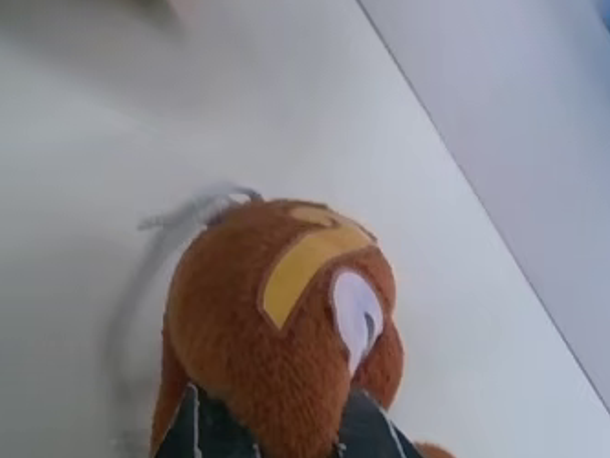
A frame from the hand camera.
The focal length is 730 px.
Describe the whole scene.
A fuzzy brown stuffed toy is on a plain white surface, with the dark tips of a gripper in front of it at the bottom of the photo. A thin greyish cord or strap, partly blurred, runs beside the toy on the left. A dark line crosses the upper right, with a pale bluish-grey area beyond it.
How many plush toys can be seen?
There is one plush toy.
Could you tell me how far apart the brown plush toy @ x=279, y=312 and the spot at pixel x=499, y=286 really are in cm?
Close to 16.4cm.
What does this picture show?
A brown plush toy with a yellow patch and a white patch on its head sits on a white surface, with dark gripper fingers at the bottom edge.
